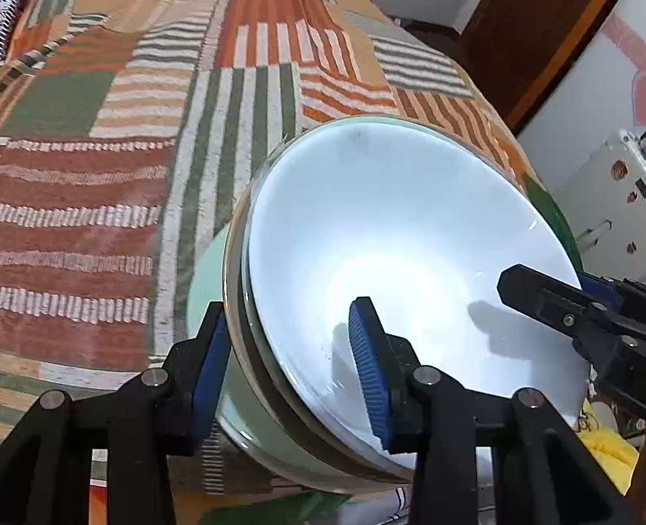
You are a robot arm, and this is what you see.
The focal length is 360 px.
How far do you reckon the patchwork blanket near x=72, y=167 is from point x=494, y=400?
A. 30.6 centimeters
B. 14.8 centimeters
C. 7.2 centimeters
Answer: A
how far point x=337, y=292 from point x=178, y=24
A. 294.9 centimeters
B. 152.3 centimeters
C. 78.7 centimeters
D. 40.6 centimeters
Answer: D
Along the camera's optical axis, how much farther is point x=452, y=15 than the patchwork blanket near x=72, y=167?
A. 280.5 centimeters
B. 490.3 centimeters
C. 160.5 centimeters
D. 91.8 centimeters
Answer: C
